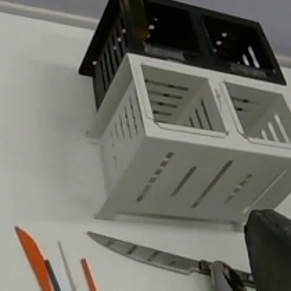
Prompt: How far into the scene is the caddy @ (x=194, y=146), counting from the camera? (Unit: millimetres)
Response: About 477 mm.

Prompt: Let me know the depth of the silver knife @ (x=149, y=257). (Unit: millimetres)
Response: About 536 mm.

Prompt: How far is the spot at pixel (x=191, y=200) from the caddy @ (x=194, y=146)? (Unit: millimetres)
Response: About 86 mm.

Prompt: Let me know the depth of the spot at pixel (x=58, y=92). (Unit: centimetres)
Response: About 63.8 cm.

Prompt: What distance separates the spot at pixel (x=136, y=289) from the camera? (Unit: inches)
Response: About 20.0 in.

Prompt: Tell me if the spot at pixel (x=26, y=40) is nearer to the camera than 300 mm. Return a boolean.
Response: False

